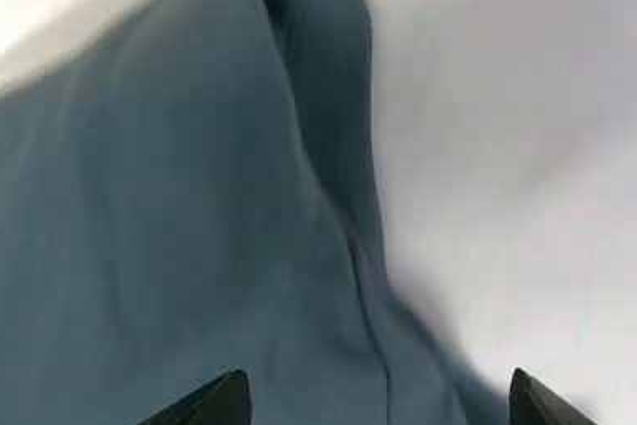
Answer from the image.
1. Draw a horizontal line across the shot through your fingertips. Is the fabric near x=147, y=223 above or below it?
The fabric near x=147, y=223 appears above the fingertips in the shot.
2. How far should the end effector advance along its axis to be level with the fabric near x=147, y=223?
About 0.045 m along the axis.
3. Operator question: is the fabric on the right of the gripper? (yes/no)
no
